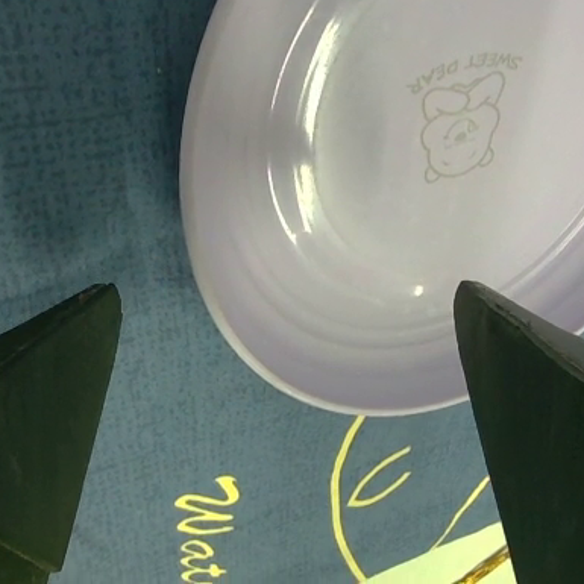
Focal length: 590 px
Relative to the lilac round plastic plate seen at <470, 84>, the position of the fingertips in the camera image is lower.
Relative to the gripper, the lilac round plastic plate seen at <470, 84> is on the right.
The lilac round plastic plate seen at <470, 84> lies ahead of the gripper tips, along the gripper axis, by 0.070 m.
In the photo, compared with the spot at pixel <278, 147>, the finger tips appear lower.
